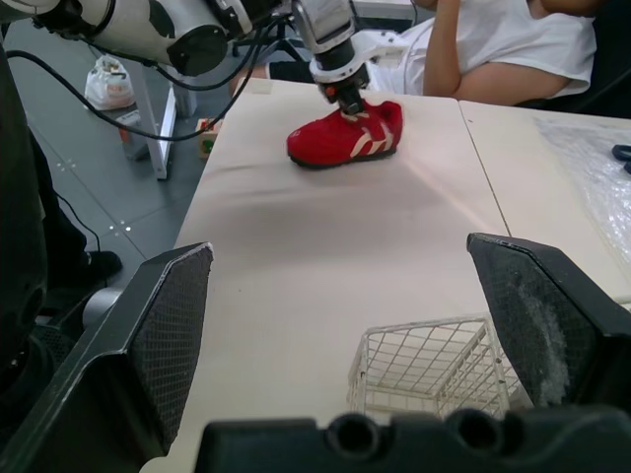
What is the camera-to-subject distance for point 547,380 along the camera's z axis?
0.069 m

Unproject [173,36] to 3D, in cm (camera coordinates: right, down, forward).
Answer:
(-12.1, -17.1, 32.4)

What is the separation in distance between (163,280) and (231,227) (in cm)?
35.7

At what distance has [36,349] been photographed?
1.014ft

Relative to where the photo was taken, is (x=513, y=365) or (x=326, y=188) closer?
(x=513, y=365)

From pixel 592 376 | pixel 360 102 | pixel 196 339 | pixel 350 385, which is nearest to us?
pixel 592 376

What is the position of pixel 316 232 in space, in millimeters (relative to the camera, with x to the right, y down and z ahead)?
(3, -5, 427)

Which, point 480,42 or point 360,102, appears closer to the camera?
point 360,102

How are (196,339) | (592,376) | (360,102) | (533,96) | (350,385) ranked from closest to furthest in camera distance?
(592,376)
(196,339)
(350,385)
(360,102)
(533,96)

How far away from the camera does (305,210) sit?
1.470ft

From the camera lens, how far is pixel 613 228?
47.7 centimetres

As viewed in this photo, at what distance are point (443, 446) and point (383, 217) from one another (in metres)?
0.414

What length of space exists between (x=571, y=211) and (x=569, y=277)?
20.32 inches

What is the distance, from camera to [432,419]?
0.049 meters

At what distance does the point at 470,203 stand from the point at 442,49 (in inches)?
19.53

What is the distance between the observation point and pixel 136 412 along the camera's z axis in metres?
0.063

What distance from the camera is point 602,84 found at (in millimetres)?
782

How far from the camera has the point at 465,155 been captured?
1.819 ft

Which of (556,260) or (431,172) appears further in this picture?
(431,172)

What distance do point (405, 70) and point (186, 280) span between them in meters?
0.998

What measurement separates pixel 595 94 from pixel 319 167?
69.0cm

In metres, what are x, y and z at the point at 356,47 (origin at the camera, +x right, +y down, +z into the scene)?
(0.047, -0.211, 0.424)

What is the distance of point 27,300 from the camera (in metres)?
0.278
